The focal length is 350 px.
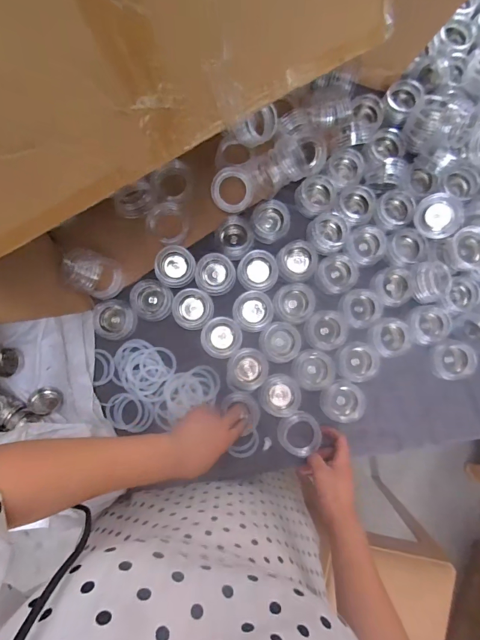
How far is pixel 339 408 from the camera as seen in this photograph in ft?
1.756

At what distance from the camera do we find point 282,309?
0.557 meters

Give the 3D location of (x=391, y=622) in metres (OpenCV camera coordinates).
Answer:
(0.156, 0.310, 0.356)

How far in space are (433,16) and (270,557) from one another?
0.747 metres

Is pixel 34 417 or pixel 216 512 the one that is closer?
pixel 216 512

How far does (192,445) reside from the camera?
0.430m

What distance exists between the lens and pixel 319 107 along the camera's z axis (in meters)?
0.536

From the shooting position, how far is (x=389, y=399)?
547 millimetres

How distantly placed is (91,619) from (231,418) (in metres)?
0.290

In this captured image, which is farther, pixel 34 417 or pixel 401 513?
pixel 401 513

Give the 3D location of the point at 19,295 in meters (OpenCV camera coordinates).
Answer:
(-0.261, -0.029, 0.410)

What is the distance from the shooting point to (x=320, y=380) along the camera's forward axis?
54.2cm

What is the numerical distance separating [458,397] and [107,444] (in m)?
0.511

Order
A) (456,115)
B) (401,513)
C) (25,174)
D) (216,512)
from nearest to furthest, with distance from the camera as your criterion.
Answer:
(25,174), (216,512), (456,115), (401,513)

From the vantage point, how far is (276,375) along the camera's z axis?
544 mm

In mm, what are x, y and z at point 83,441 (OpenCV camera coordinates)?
(-166, 129, 368)

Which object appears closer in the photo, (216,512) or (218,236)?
(216,512)

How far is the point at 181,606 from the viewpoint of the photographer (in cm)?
21.7

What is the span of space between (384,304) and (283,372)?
0.622ft

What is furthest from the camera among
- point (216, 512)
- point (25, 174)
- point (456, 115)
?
point (456, 115)

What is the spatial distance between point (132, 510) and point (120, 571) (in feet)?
0.926

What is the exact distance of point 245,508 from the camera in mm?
466

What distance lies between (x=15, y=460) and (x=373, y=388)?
47.5cm
